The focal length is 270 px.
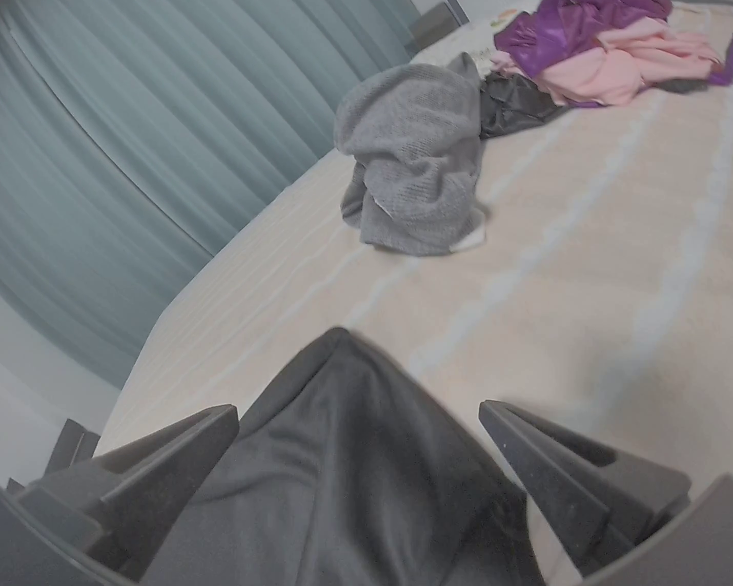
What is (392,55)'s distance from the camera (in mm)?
1073

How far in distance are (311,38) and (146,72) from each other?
0.811 meters

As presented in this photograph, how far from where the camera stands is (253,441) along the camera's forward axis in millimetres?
157

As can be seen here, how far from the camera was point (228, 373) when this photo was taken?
0.900ft

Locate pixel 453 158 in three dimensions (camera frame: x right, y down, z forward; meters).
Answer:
(0.074, -0.112, 0.201)

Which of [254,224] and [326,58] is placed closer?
[254,224]

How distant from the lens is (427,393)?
0.434 ft

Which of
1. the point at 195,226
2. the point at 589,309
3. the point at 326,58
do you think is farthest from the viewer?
the point at 195,226

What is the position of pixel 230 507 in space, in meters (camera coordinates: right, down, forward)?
(-0.093, 0.153, 0.143)

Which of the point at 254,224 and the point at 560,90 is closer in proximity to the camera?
the point at 560,90

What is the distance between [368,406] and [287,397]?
63mm

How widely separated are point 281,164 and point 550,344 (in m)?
1.366

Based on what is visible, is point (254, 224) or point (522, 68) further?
point (254, 224)

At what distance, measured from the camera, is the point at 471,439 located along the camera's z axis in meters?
0.104

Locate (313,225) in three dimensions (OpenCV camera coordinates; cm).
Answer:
(-8.6, -11.0, 41.7)

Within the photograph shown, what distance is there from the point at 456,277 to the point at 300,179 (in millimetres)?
896

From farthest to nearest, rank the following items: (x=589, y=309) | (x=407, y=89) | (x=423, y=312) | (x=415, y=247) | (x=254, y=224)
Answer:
(x=254, y=224) > (x=407, y=89) > (x=415, y=247) > (x=423, y=312) > (x=589, y=309)

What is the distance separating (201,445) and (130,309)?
1955 millimetres

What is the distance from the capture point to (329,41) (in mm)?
941

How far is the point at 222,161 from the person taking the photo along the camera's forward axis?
3.604 feet

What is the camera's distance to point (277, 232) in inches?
21.54

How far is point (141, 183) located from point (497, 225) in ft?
5.186

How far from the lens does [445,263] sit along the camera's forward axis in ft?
0.604
